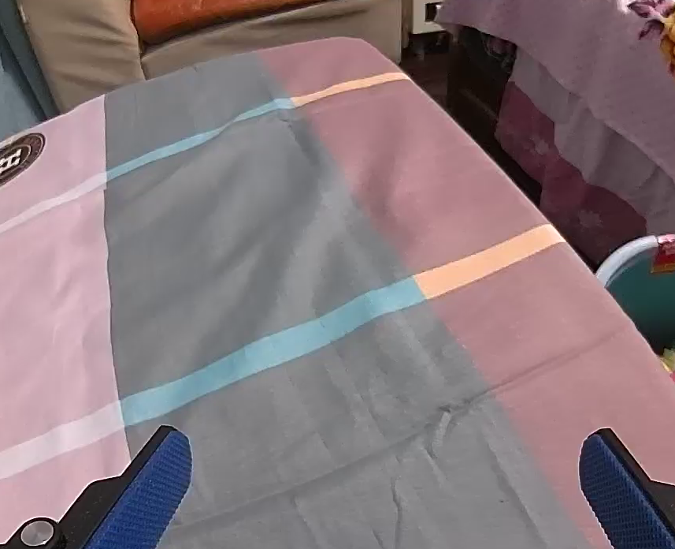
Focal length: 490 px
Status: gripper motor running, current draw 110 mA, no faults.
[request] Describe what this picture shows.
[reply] A two-fingered gripper is held over a flat surface draped in a striped, colour-blocked cloth, with a seat behind it and another draped piece of furniture and a round container to the right.
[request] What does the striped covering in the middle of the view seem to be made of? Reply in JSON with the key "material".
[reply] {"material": "fabric"}
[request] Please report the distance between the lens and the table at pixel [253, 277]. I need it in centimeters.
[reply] 25.3
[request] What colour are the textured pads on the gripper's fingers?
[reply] The pads on the gripper's fingers are blue.
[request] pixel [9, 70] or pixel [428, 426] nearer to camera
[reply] pixel [428, 426]
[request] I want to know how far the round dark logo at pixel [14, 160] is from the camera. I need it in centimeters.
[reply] 38.6
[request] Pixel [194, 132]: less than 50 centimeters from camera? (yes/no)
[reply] yes
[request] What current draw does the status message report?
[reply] The reported current draw is 110 mA.
